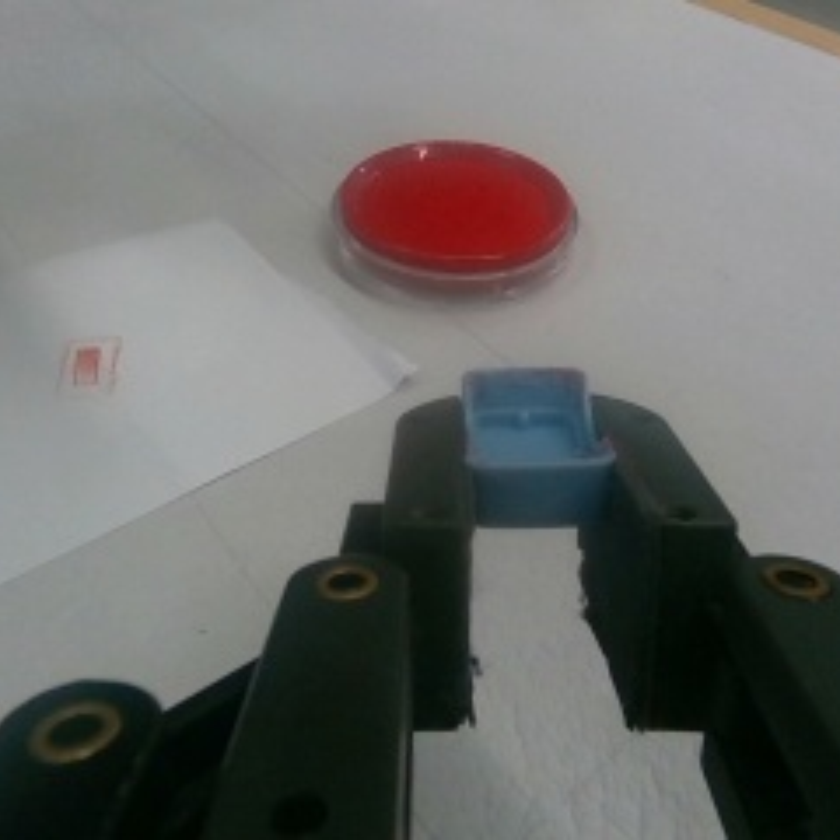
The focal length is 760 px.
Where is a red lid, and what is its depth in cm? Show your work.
Pixel: (460, 215)
Endpoints: (337, 215), (572, 215)
Size in pixels = 572 - 337 = 235 px
Physical size ~ 7.5 cm
Depth = focal length * physical size / size in pixels = 760 * 7.5 / 235 = 24.3 cm
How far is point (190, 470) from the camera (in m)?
0.183
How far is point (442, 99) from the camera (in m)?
0.333
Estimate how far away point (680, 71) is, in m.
0.368
